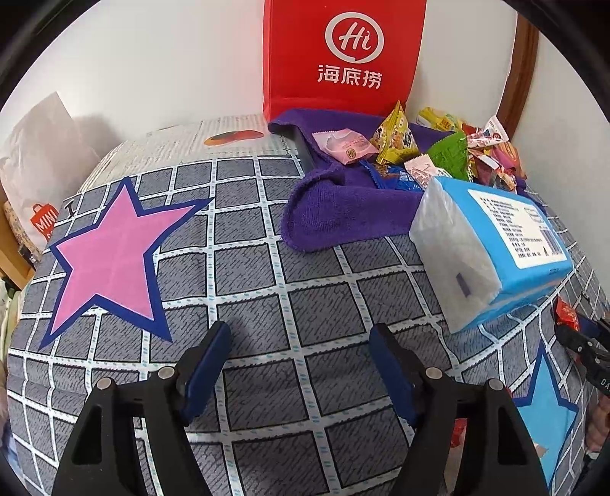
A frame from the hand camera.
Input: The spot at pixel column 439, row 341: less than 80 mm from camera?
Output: no
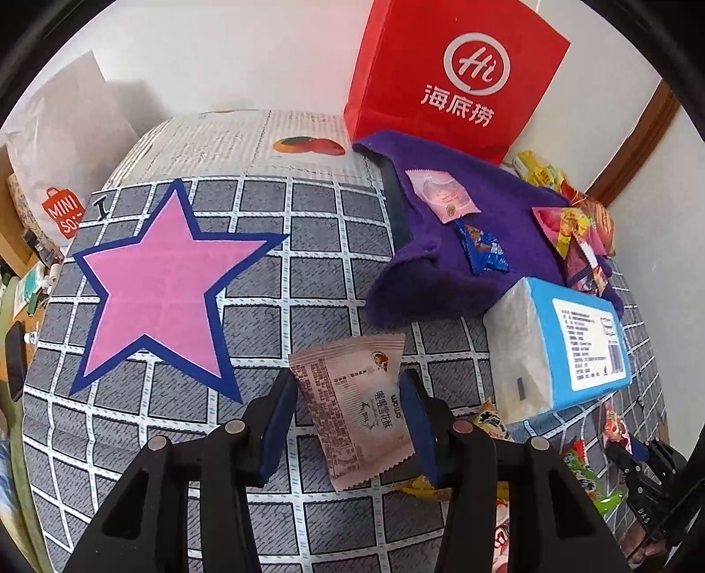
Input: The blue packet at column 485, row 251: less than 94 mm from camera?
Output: no
